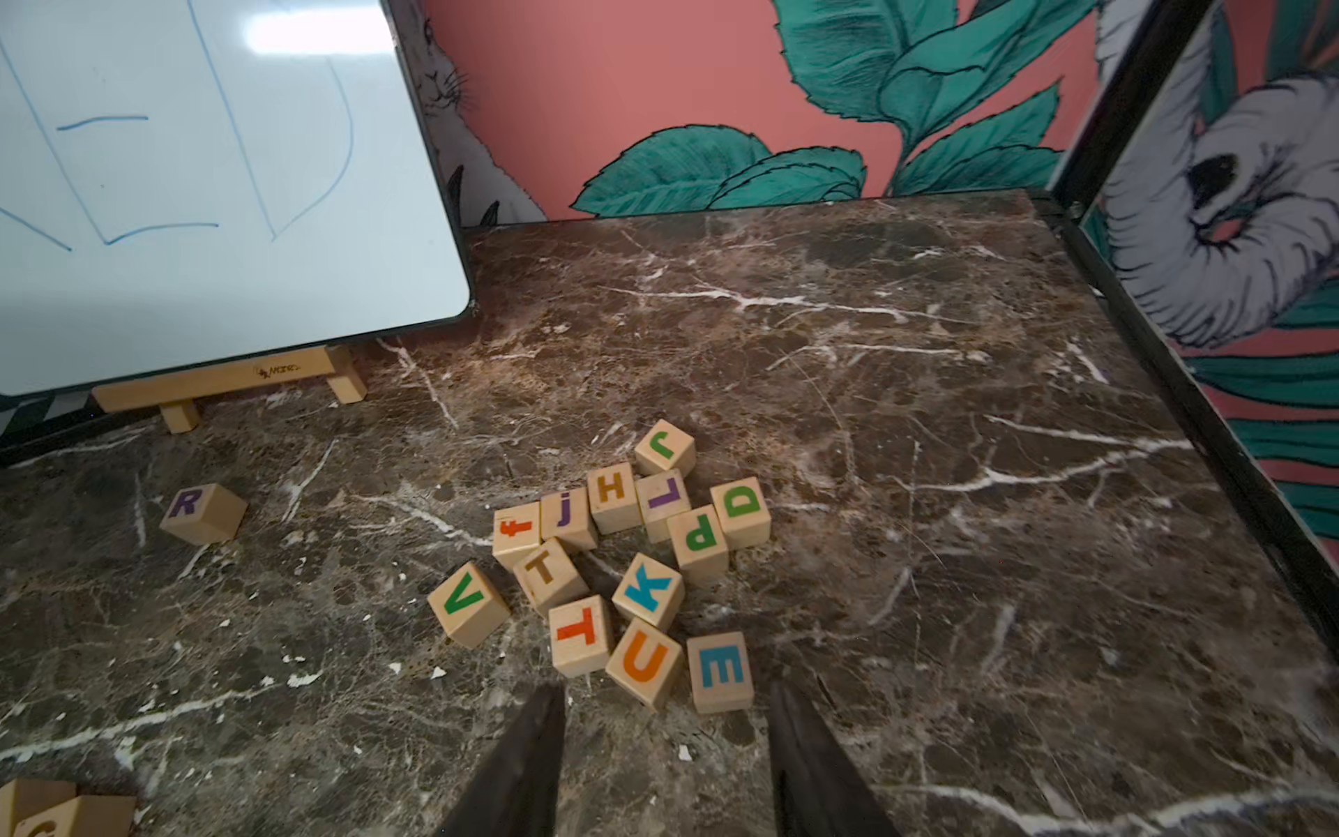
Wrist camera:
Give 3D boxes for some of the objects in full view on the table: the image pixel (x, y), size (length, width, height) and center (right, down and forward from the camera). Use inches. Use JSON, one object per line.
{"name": "wooden letter block", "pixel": [467, 606], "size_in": [1.3, 1.2, 1.2], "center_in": [-4.6, 4.2, 10.9]}
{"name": "wooden letter block", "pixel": [701, 550], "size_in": [1.3, 1.2, 1.2], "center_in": [0.7, 2.9, 11.2]}
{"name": "wooden letter block", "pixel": [745, 519], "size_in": [1.2, 1.1, 1.2], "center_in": [1.7, 2.3, 11.6]}
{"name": "wooden letter block", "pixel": [565, 515], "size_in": [1.3, 1.1, 1.2], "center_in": [-2.5, 2.6, 11.9]}
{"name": "wooden letter block", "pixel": [614, 507], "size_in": [1.2, 1.2, 1.2], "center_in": [-1.4, 2.1, 12.2]}
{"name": "wooden letter block", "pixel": [665, 448], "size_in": [1.3, 1.2, 1.2], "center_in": [-0.1, 1.1, 12.7]}

